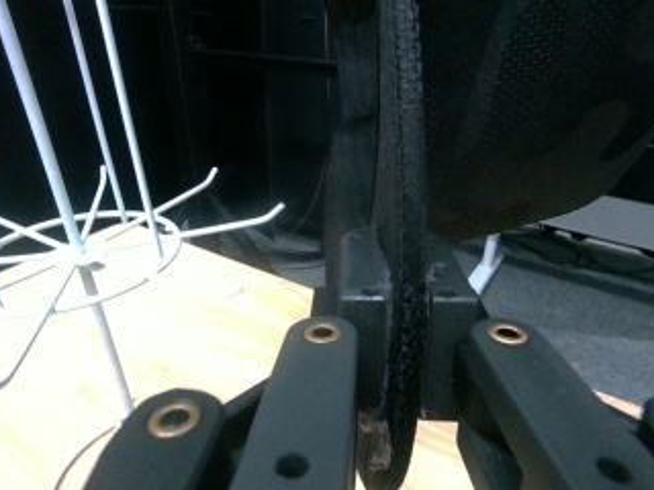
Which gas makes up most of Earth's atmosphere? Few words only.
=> Nitrogen gas
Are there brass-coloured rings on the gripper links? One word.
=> Yes
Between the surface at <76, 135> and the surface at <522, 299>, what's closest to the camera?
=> The surface at <76, 135>
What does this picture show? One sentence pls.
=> A robot gripper pinching a dark, fabric-like item near a white wire stand with hooks on a light wood surface.
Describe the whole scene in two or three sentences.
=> A black two-finger gripper is closed around the edge of a dark, textured fabric-like item above a light wood surface. A white wire stand with curved hooks is on the left. The background is mostly dark, with a grey floor on the right.
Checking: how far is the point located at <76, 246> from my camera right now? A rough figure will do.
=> ~23cm
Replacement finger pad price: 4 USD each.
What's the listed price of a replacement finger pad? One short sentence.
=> A replacement finger pad costs 4 USD.
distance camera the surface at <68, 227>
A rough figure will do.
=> ~23cm
